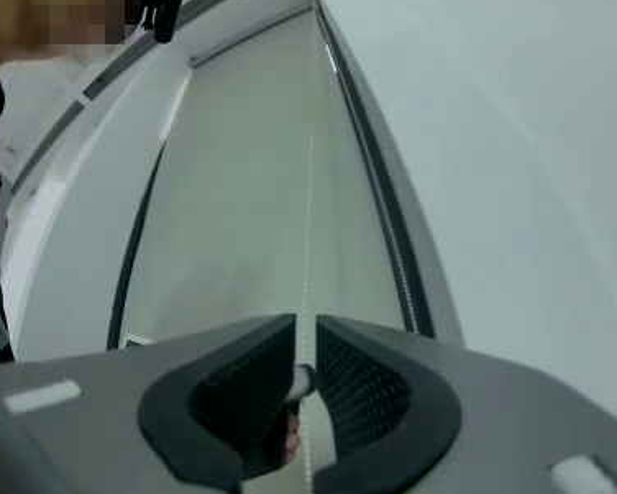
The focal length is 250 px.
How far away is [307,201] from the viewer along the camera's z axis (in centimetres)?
49.7

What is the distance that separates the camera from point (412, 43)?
223 millimetres

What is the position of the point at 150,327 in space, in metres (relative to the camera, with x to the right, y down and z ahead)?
(-0.378, 0.206, 0.547)

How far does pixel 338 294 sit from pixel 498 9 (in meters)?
0.499

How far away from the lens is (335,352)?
99 millimetres

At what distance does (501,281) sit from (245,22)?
53.25 inches

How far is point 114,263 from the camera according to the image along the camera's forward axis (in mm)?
604

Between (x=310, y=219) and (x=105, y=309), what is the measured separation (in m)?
0.592

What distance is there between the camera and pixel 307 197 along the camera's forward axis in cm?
50.0

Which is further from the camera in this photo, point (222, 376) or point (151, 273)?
point (151, 273)

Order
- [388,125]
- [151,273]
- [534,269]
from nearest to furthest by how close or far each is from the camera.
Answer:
[534,269] → [388,125] → [151,273]

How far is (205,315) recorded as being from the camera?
0.499 metres

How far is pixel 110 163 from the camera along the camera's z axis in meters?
0.608

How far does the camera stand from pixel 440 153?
0.551 feet

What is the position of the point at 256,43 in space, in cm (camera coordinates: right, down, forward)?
(-23.4, -87.5, 84.3)

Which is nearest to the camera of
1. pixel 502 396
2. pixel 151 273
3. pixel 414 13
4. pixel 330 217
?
pixel 502 396

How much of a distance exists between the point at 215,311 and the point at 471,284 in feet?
1.543

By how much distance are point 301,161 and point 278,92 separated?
309 mm

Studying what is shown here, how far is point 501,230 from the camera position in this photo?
135 mm

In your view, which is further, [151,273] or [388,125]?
[151,273]

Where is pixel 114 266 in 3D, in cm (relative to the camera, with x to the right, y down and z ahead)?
(-54.0, 7.5, 60.2)

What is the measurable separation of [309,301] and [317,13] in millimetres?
1123

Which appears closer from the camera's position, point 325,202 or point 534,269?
point 534,269
